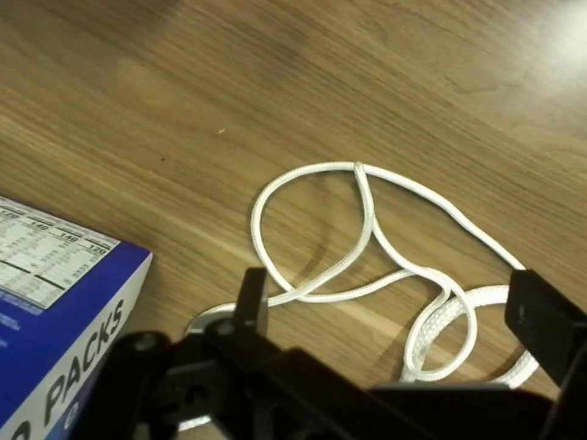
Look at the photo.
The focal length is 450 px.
- distance camera the blue box at (16, 318)
Report lengths in cm.
= 21.2
- Please tell me whether the spot at pixel (198, 296) or the spot at pixel (118, 382) is farther from the camera.
= spot at pixel (198, 296)
- Along the viewing direction, how far away is the wooden table at (156, 123) (cm)?
= 30.4
- Looking at this photo, what's the depth of the spot at pixel (251, 175) (cm)?
= 31.5
